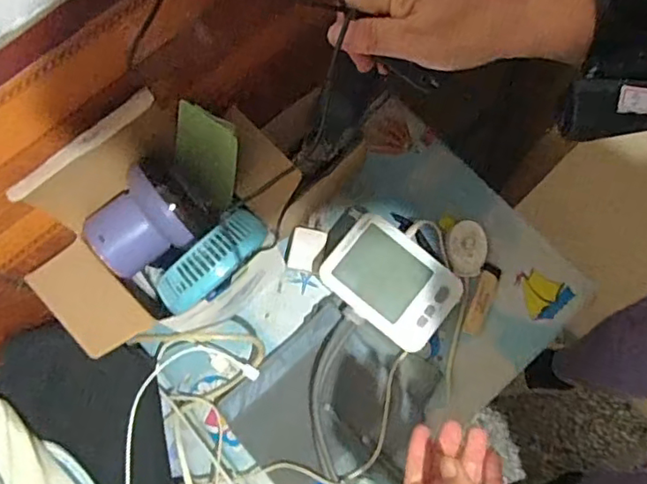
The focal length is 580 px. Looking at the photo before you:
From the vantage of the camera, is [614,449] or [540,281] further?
[614,449]

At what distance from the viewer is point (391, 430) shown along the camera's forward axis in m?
0.60

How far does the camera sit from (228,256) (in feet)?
1.46

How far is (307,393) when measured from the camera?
61.9cm

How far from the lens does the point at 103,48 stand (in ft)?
1.26

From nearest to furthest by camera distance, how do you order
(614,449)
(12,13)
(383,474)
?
(12,13)
(383,474)
(614,449)

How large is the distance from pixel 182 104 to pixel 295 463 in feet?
1.20

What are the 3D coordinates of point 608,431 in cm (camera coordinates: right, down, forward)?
(55.4, 36.8, 114.1)

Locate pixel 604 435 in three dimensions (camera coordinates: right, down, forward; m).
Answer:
(0.545, 0.376, 1.140)

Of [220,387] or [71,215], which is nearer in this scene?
[71,215]

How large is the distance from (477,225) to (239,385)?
0.31 m

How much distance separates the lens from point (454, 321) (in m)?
0.63

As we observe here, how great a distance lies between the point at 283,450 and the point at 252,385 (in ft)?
0.24

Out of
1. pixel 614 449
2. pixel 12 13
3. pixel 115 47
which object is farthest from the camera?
pixel 614 449

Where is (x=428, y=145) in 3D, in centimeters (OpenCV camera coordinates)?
(12.6, -11.6, 69.0)

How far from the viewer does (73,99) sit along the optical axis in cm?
39.8

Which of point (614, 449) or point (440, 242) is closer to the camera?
point (440, 242)

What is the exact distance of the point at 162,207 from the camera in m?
0.46

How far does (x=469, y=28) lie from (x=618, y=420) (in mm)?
1052

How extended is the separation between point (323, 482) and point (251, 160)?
0.33 m

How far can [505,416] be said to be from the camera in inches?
45.57

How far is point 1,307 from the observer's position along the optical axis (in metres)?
0.53

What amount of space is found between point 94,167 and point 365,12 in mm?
248
